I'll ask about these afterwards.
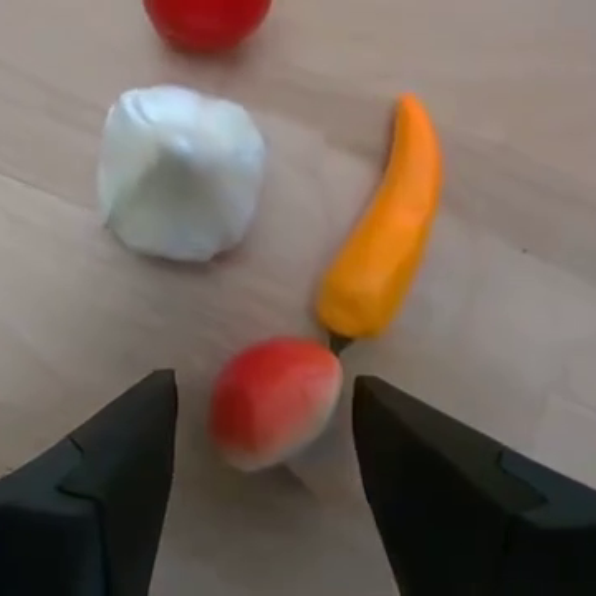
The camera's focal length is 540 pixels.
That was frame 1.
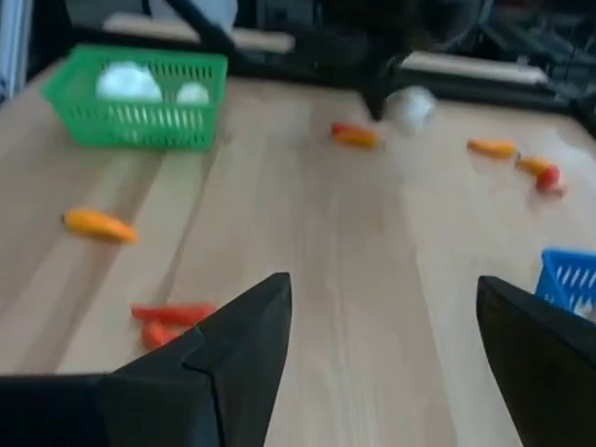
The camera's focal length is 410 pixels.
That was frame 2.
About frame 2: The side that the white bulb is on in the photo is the right.
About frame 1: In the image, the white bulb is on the left.
